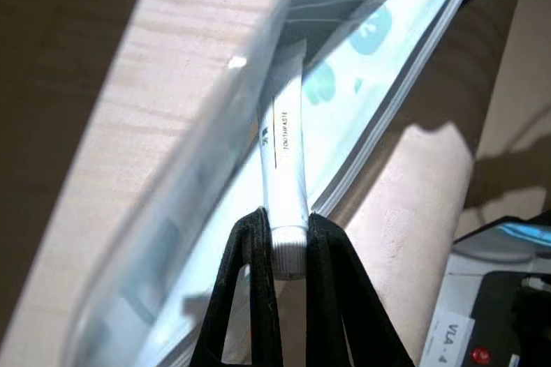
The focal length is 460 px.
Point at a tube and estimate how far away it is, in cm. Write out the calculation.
Location: (282, 92)
Endpoints: (261, 160), (303, 160)
Apparent span = 303 - 261 = 42 px
Physical span ≈ 1.2 cm
Depth = focal length × physical span / apparent span = 460 × 1.2 / 42 = 13.1 cm
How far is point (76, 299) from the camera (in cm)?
24.7
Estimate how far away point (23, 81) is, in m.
0.274
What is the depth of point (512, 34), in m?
1.010
